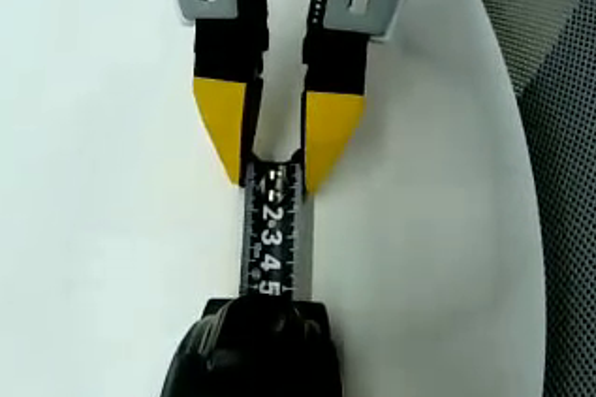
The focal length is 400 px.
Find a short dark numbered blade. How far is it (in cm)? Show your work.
Location: (273, 226)
Endpoints: (245, 228), (307, 228)
Apparent span = 307 − 245 = 62 px
Real span ≈ 2.7 cm
Distance = focal length × real span ÷ apparent span = 400 × 2.7 ÷ 62 = 17.4 cm
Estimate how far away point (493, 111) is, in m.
0.177
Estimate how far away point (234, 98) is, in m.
0.153
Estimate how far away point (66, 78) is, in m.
0.217
